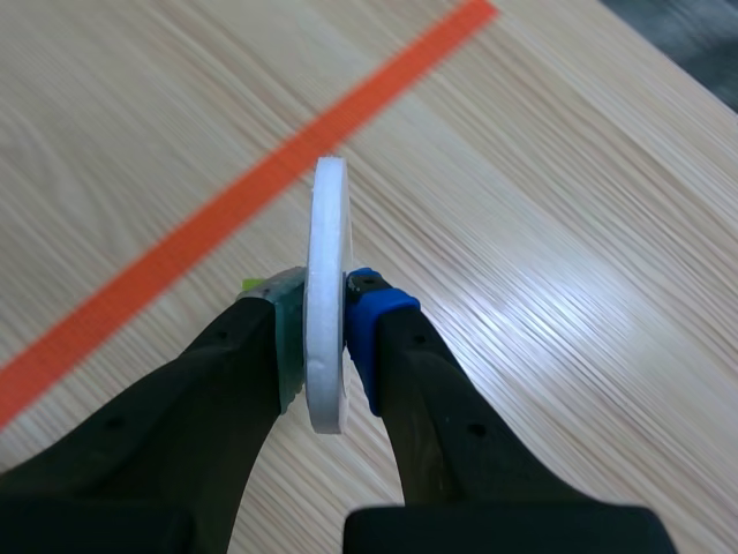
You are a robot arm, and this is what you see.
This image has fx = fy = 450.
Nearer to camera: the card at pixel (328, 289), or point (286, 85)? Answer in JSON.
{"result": "card at pixel (328, 289)"}
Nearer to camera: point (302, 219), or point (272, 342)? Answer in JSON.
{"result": "point (272, 342)"}
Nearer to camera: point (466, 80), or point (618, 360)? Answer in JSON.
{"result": "point (618, 360)"}
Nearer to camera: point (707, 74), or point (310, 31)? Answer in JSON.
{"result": "point (310, 31)"}
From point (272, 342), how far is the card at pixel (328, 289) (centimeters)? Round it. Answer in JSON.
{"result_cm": 2}
